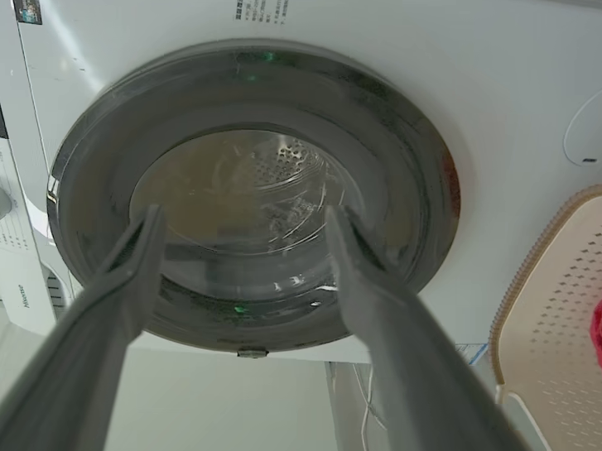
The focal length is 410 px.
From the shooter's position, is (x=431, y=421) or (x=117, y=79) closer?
(x=431, y=421)

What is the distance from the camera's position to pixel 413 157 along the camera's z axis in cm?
44.1

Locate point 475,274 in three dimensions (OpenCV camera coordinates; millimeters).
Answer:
(249, 69, 639)

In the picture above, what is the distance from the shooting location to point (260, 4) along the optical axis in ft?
1.16

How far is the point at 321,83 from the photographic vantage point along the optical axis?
1.219ft

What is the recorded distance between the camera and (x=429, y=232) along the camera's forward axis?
51.4 cm

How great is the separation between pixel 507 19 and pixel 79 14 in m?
0.40

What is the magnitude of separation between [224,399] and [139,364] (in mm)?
313

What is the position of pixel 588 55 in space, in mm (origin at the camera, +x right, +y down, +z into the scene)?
(286, -171, 433)

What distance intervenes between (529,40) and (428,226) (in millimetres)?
215

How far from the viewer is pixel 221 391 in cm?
139.1

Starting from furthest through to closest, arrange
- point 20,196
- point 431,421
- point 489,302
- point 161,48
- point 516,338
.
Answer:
point 489,302 > point 516,338 > point 20,196 > point 161,48 > point 431,421

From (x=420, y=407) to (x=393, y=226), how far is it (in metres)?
0.45

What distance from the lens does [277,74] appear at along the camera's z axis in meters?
0.36

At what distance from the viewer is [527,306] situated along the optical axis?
1.850 feet

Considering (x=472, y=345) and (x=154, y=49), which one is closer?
(x=154, y=49)

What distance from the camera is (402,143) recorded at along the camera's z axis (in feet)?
1.41

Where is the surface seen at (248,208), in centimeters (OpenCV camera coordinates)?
(-7.6, -2.5, 57.9)

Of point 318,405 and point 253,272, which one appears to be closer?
point 253,272

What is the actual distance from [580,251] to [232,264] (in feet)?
1.46

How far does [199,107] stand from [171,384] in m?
1.22

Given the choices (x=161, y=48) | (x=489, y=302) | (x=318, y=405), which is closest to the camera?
(x=161, y=48)

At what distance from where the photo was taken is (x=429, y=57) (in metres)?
0.41
